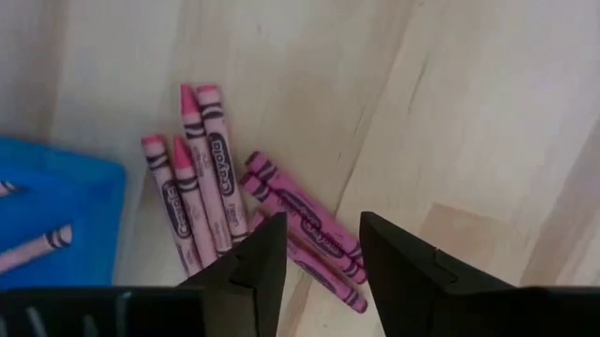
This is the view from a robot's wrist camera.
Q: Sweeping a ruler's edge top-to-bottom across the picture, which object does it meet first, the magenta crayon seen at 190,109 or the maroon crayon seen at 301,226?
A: the magenta crayon
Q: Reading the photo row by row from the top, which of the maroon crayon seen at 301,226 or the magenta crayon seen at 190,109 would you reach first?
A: the magenta crayon
